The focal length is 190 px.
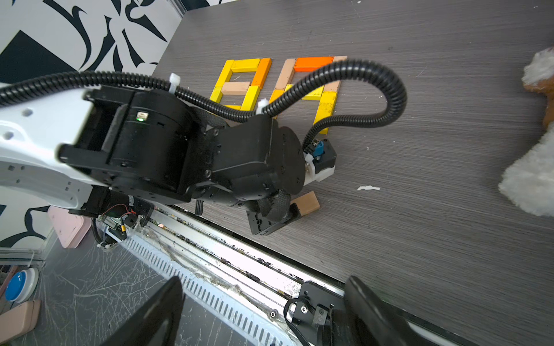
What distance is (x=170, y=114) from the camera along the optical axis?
0.528 ft

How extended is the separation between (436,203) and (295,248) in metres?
0.225

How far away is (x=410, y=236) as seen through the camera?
0.942 feet

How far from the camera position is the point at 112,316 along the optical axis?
0.461m

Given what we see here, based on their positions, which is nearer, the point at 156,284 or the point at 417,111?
the point at 417,111

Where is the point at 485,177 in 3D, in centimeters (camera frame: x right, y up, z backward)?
(30.9, -0.4, -27.4)

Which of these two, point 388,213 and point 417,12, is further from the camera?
point 417,12

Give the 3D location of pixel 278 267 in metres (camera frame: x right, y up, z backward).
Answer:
(0.020, -0.157, -0.350)

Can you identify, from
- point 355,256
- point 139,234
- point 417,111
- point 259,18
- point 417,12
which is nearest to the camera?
point 355,256

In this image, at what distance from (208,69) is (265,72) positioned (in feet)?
0.789

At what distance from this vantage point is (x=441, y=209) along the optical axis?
282mm

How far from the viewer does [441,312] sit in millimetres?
249

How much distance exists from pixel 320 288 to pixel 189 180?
10.16 inches

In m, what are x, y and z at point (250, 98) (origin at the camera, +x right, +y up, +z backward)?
(-0.045, 0.181, -0.491)

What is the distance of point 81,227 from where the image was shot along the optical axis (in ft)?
1.905

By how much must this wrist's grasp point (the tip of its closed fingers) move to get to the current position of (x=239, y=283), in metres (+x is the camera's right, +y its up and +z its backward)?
(-0.054, -0.142, -0.271)

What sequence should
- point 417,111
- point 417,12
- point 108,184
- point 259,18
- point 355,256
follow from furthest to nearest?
1. point 259,18
2. point 417,12
3. point 417,111
4. point 355,256
5. point 108,184

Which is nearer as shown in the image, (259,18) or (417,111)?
(417,111)

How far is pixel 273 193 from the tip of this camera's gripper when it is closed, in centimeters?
7.1

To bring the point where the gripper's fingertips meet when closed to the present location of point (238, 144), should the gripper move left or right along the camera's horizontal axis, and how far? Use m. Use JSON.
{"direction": "left", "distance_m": 0.024}

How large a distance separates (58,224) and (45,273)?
0.167m

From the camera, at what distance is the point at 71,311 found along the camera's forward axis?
0.523 m

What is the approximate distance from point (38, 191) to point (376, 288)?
1.798 ft

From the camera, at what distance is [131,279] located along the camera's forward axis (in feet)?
1.558

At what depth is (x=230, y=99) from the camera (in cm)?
54.0

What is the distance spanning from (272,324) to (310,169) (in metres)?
0.255

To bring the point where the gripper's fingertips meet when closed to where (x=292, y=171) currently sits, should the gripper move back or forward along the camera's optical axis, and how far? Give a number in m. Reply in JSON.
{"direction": "forward", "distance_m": 0.072}
